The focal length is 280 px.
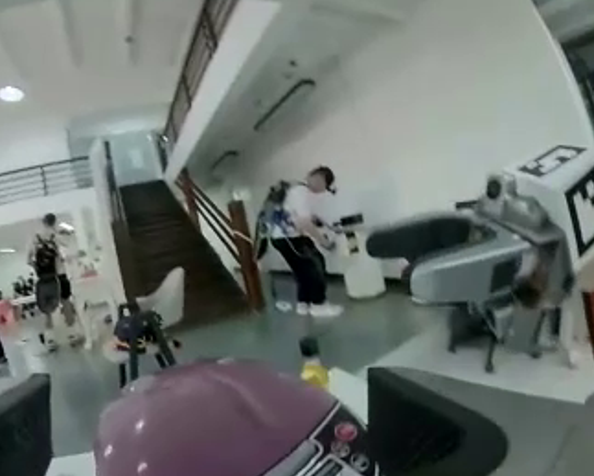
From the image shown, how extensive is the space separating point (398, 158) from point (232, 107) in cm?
190.2

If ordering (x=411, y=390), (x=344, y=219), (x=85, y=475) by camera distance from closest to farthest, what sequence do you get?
(x=411, y=390)
(x=85, y=475)
(x=344, y=219)

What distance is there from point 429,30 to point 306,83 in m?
1.241

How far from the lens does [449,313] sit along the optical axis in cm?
214.5

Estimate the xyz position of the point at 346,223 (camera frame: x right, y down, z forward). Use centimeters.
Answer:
(49.0, -14.3, 282.4)

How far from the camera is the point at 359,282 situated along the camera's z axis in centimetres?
292.8

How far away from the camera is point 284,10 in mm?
1659

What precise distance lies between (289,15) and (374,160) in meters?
1.699

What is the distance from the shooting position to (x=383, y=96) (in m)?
2.683

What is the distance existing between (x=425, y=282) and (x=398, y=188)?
9.472 feet

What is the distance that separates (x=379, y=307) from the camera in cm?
261.1

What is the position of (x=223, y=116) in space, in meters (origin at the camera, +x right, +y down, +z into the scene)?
(-0.849, -1.529, 3.210)

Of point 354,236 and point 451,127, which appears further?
point 354,236

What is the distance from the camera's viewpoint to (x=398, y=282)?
10.429 ft

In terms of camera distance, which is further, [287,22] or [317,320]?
[317,320]

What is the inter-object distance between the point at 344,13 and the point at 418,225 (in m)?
2.748

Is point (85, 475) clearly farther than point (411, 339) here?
No

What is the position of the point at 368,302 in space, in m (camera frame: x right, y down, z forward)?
(0.724, 0.629, 2.815)

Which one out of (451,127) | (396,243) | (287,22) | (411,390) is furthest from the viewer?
(451,127)

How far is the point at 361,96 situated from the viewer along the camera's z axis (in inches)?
113.59

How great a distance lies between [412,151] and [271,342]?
2.148m

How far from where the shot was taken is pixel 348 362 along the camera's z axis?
1.740 metres

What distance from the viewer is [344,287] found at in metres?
3.467
